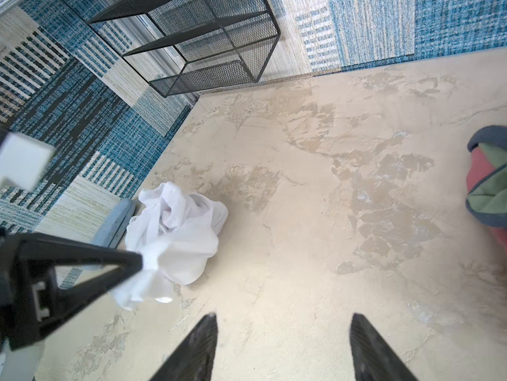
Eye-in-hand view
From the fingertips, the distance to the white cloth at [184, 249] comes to 22.0 centimetres.
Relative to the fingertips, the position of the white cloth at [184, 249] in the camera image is higher.
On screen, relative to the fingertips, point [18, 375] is lower.
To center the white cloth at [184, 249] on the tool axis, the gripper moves 11.8 centimetres to the left and 8.9 centimetres down.
